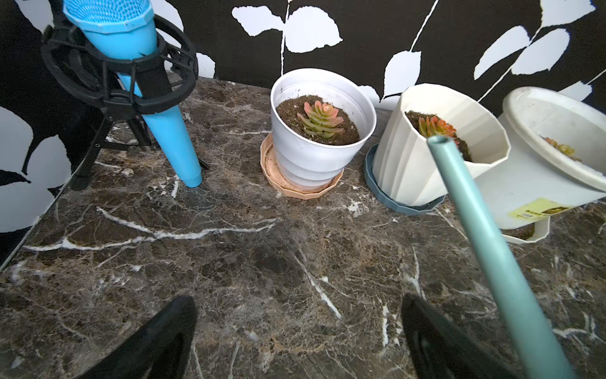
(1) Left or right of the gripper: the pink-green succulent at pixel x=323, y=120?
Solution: right
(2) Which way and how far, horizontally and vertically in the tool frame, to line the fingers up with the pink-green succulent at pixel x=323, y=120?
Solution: 33 millimetres to the right; 33 millimetres up
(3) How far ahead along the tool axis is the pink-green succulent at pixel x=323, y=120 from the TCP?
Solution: 214 millimetres
